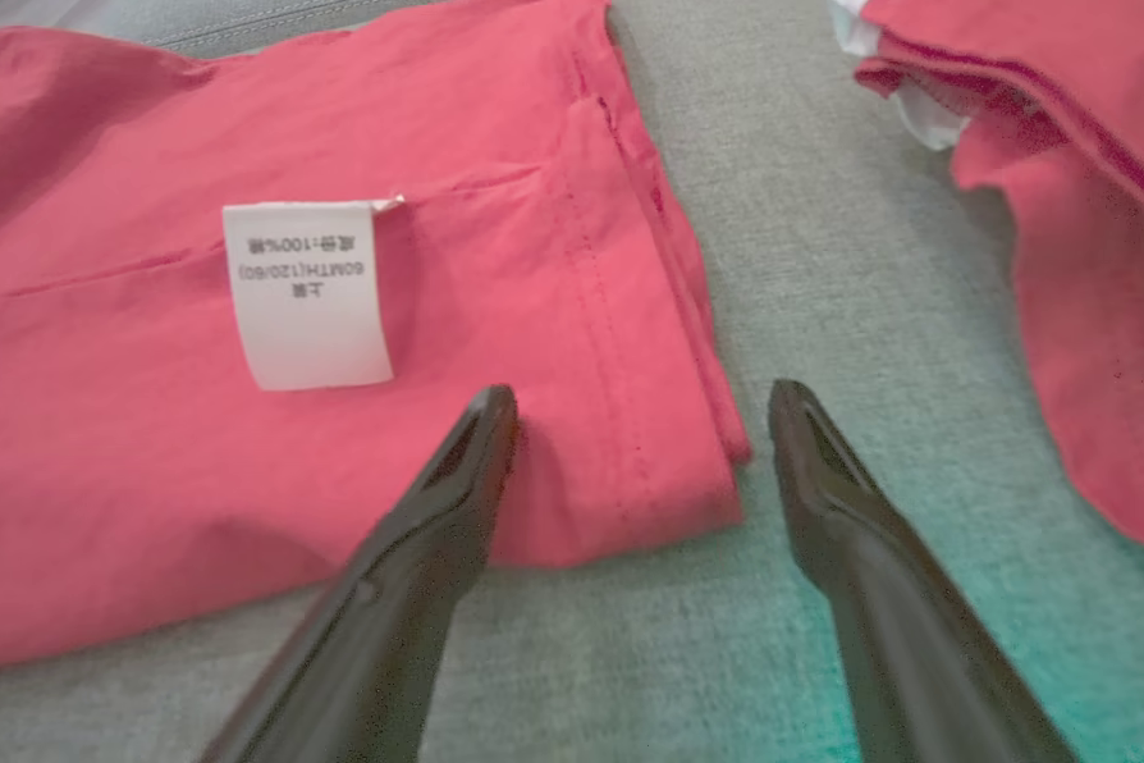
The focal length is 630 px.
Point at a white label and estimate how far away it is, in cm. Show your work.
Location: (300, 242)
Edges: (308, 202), (310, 387)
Size in the image = sqrt((310 - 308)^2 + (387 - 202)^2) = 185 px
Actual size ≈ 3.4 cm
Distance from the camera = focal length * actual size / size in the image = 630 * 3.4 / 185 = 11.6 cm
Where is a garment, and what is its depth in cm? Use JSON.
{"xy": [72, 492], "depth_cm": 11.0}
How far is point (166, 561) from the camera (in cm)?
9.8
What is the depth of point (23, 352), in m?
0.134
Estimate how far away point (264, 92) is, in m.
0.215
